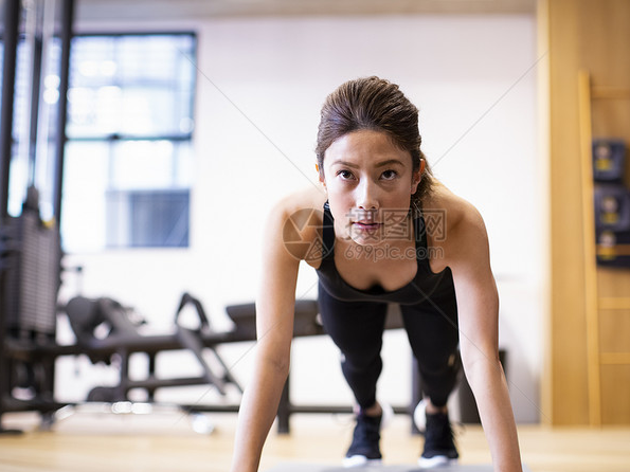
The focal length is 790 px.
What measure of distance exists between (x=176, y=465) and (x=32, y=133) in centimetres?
269

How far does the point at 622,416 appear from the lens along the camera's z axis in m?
4.74

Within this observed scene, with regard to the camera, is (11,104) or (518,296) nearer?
(11,104)

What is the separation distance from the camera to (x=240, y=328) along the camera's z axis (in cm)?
398

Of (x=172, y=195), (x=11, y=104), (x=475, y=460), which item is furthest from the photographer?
(x=172, y=195)

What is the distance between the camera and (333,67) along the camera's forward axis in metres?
5.01

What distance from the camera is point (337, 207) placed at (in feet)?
4.22

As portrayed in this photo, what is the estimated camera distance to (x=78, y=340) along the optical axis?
4.27 m

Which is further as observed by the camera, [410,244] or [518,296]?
[518,296]

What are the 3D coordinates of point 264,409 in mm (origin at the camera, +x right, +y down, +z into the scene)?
(-85, 291, 1346)

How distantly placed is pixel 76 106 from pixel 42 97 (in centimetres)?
155

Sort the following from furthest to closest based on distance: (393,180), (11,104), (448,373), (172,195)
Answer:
1. (172,195)
2. (11,104)
3. (448,373)
4. (393,180)

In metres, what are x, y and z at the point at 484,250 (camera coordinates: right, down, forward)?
(0.30, 0.03, 1.39)

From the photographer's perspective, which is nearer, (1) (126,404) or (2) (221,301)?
(1) (126,404)

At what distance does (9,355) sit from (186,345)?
0.85 meters

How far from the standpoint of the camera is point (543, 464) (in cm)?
242

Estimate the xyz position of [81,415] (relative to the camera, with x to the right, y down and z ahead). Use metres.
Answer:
(-1.56, 1.20, 5.44)

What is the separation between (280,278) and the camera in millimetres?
1421

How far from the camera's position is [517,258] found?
17.5 feet

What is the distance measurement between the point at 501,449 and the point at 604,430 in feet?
11.7

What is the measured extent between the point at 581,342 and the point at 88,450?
3136mm

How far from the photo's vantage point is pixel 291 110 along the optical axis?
176 cm

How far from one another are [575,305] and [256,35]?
304 centimetres
